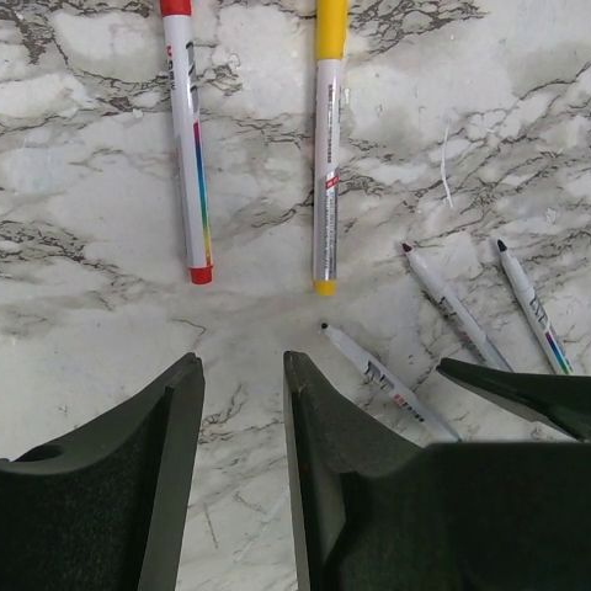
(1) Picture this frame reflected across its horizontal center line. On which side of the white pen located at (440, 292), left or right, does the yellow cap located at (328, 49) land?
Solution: left
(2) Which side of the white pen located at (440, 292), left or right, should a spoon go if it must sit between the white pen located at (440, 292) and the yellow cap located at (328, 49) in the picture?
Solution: left
